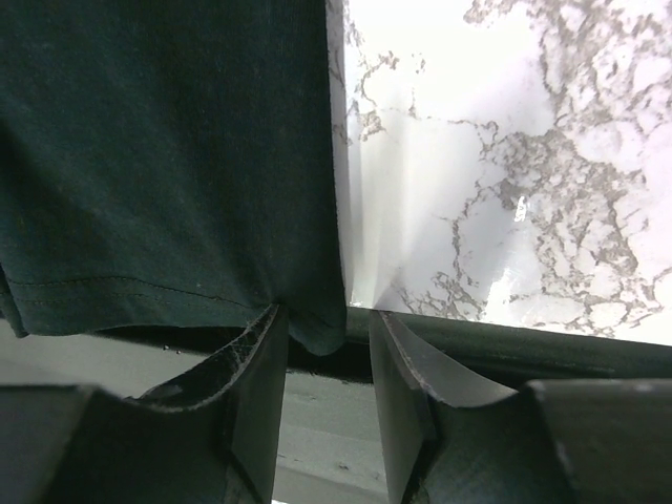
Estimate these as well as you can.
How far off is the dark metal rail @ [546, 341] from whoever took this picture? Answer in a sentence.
The z-distance from the camera to the dark metal rail @ [546, 341] is 125 millimetres.
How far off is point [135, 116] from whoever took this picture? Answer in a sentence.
The z-distance from the camera to point [135, 116] is 111 millimetres.
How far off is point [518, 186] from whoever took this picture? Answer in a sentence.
The z-distance from the camera to point [518, 186] is 97 millimetres.
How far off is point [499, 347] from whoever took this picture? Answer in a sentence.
The z-distance from the camera to point [499, 347] is 132 millimetres.
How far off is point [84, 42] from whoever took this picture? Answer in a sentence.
The z-distance from the camera to point [84, 42] is 103 millimetres.
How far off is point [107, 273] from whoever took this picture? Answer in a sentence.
The z-distance from the camera to point [107, 273] is 150 millimetres.
